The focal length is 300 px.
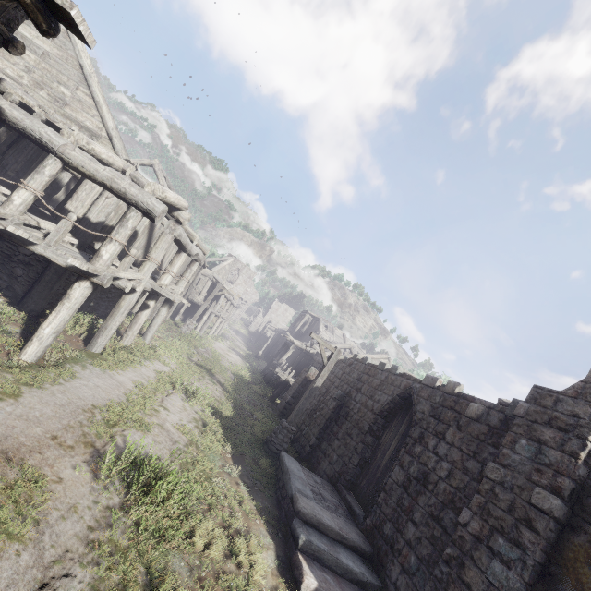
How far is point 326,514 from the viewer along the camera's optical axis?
7641mm

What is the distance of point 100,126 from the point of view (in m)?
10.1

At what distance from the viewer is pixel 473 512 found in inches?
231

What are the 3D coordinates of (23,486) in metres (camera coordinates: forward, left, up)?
(4.05, 3.73, -2.62)

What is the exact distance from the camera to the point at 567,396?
5.79 meters

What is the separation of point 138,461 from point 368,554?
627cm

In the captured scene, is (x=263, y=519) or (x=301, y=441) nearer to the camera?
(x=263, y=519)

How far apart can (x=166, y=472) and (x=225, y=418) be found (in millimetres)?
5774

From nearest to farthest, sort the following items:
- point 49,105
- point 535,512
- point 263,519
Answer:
point 535,512 → point 263,519 → point 49,105

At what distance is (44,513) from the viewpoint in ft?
12.8

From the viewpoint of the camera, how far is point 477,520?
5.72 metres

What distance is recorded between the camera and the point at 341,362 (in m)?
16.3

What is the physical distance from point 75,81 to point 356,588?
16.7m

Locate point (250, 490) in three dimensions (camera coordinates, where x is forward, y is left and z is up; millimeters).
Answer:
(7969, 1208, -5267)

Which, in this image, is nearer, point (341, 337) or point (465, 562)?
point (465, 562)

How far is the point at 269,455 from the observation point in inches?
433

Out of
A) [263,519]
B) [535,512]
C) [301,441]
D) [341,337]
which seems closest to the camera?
[535,512]

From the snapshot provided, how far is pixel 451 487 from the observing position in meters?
6.90

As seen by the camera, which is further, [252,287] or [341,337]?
[252,287]

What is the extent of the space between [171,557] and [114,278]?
6.58m

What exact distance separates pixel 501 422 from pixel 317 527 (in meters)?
5.05

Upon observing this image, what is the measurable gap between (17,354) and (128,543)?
5.15 meters

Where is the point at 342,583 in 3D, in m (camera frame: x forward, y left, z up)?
(6.29, -0.99, -6.12)
